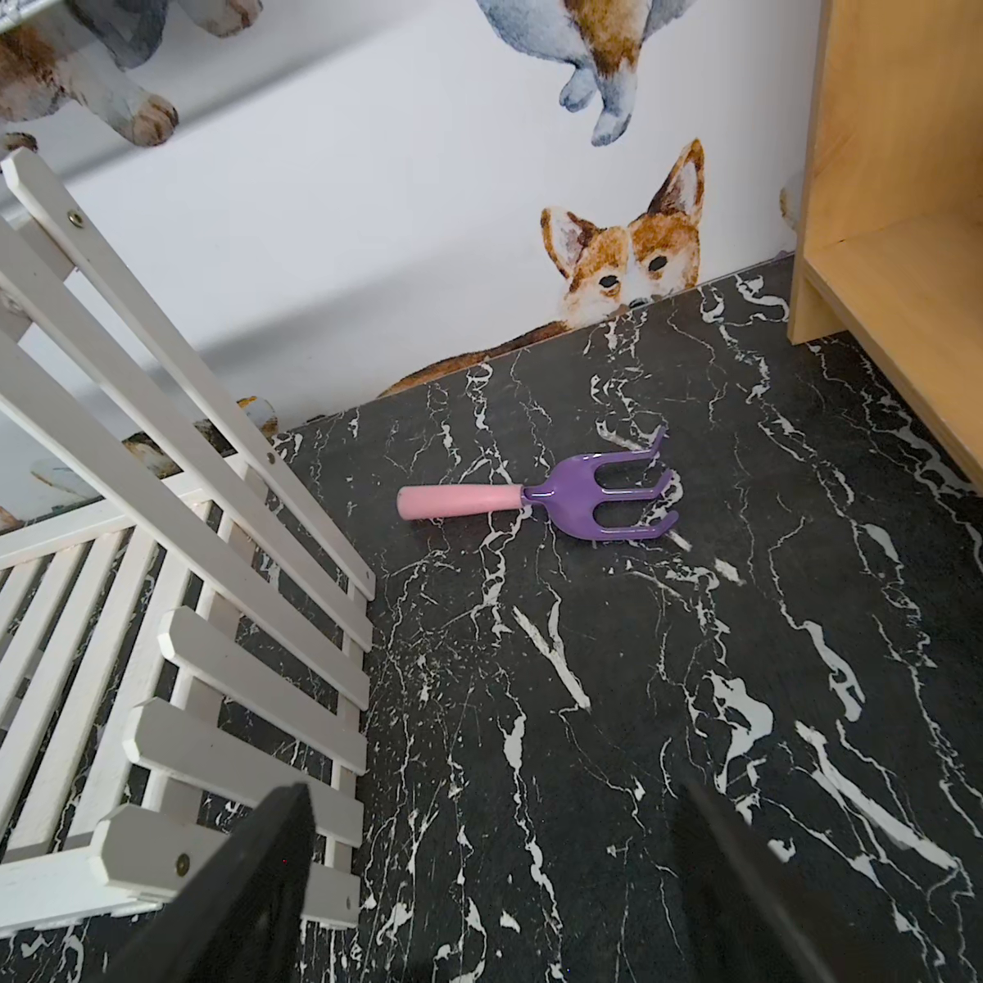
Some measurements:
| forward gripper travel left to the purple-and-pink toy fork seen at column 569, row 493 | 30 cm. |
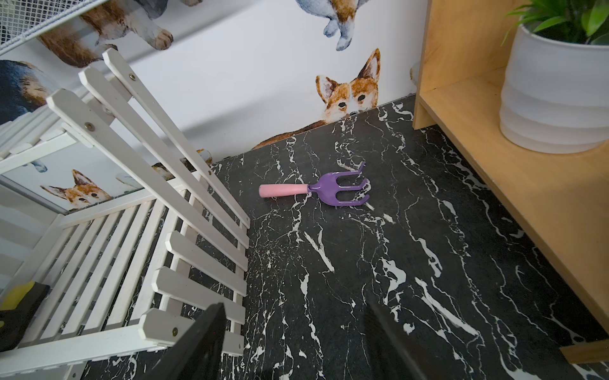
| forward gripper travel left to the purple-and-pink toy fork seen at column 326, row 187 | 30 cm. |
